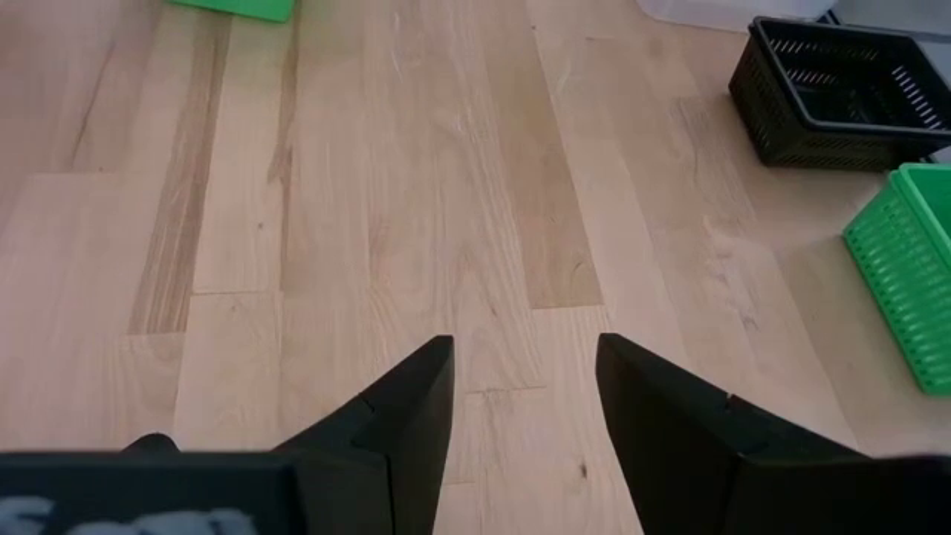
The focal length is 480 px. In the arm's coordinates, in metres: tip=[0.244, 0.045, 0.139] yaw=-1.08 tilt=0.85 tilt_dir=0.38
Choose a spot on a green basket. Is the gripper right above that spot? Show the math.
Green basket: pixel (896, 232)
Going straight down, the gripper lands at: (461, 447)
Gap right in the picture ≈ 0.279 m
Gap up in the picture ≈ 0.134 m
Picture right, in the arm's axes = (cos(yaw), sin(yaw)) = (cos(-1.08), sin(-1.08)) = (0.471, -0.882)
Picture up, in the arm's axes = (-sin(yaw), cos(yaw)) = (0.882, 0.471)
Move = gap right × picture right + gap up × picture up = 0.279 × (0.471, -0.882) + 0.134 × (0.882, 0.471) = (0.250, -0.183) m
Target = tip + move = (0.244, 0.045) + (0.250, -0.183) = (0.494, -0.138) m
Length of the move = √(0.250² + (-0.183)²) = 0.310 m
Lined up (within 0.02 m)? 0.310 ≥ 0.02, so no
